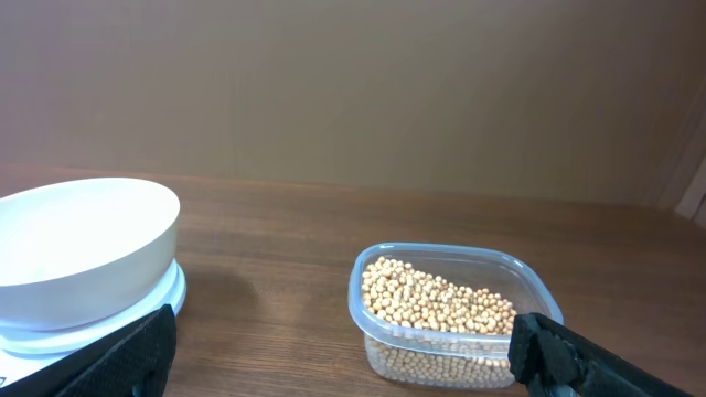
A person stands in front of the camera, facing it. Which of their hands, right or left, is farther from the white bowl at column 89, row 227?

Left

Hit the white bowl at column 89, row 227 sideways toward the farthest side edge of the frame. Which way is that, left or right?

Right

